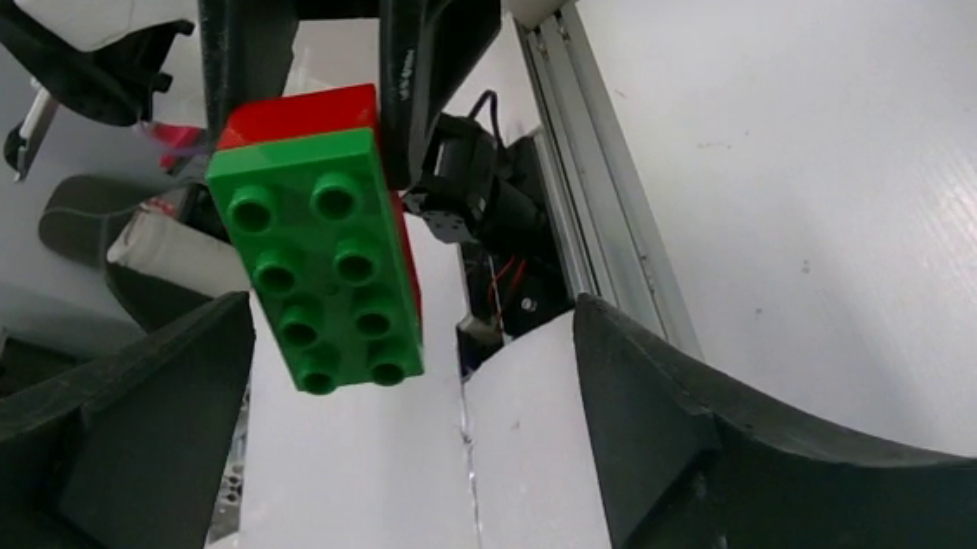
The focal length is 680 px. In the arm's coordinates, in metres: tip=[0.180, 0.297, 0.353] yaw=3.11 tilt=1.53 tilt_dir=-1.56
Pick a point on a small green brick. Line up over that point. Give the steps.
Small green brick: pixel (305, 208)
Going straight down, the gripper lands at: (411, 307)
Gap right in the image: about 0.010 m (measured in the arm's xy plane; from this camera angle, the point appears left of the landing spot)
Gap up in the image: about 0.002 m
Image right, in the arm's axes = (cos(yaw), sin(yaw)) = (cos(3.11), sin(3.11)) = (-1.000, 0.032)
Image up, in the arm's axes = (-sin(yaw), cos(yaw)) = (-0.032, -1.000)
Move = gap right * image right + gap up * image up = 0.010 * (-1.000, 0.032) + 0.002 * (-0.032, -1.000) = (-0.010, -0.002) m
New position = tip + move = (0.180, 0.297) + (-0.010, -0.002) = (0.170, 0.295) m
Distance to move = sqrt((-0.010)^2 + (-0.002)^2) = 0.010 m
Lined up before moving (within 0.02 m)? 0.010 < 0.02, so yes
